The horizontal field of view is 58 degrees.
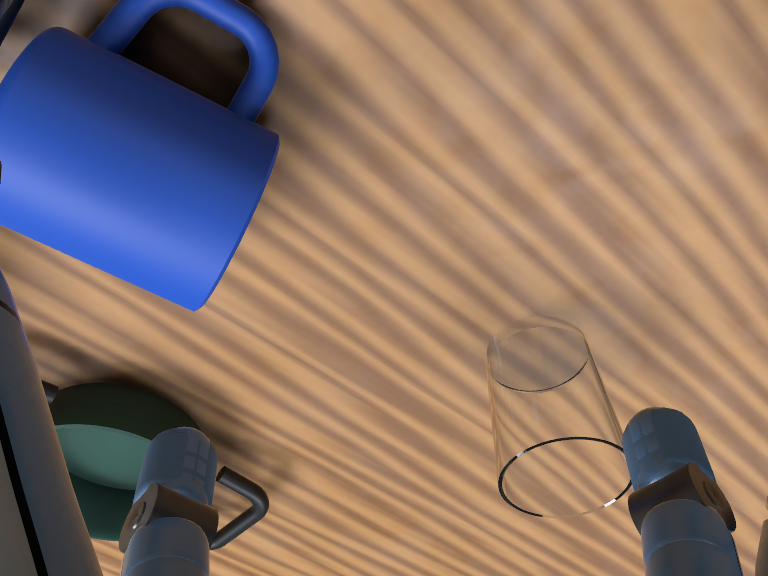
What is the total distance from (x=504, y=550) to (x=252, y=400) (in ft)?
0.745

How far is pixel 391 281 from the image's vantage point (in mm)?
335

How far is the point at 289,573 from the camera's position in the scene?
1.683 feet

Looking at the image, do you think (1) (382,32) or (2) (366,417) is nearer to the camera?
(1) (382,32)

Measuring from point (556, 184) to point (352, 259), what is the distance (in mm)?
99

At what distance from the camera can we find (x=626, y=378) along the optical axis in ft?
1.241

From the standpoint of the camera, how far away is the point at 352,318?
350 millimetres

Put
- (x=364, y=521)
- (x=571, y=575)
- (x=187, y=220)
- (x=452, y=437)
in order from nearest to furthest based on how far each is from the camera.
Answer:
(x=187, y=220) < (x=452, y=437) < (x=364, y=521) < (x=571, y=575)

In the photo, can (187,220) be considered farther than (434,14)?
No

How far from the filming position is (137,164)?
0.725 feet

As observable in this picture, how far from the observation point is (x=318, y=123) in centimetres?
28.2

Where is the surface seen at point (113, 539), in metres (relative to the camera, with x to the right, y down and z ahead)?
(-0.163, 0.152, 0.416)

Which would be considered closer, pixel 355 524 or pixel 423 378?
pixel 423 378

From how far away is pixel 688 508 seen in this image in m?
0.143

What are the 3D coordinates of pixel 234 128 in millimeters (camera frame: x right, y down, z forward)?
(-52, -56, 242)

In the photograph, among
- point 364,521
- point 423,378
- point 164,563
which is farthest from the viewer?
point 364,521

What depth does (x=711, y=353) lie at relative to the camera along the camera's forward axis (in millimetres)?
366

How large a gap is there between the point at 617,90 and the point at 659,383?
0.591ft

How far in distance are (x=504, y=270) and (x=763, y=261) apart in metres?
0.123

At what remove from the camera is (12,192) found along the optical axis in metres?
0.219

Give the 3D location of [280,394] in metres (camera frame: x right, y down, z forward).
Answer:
(-0.058, 0.060, 0.387)

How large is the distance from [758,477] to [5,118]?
45.3cm

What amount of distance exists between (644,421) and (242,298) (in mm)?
221
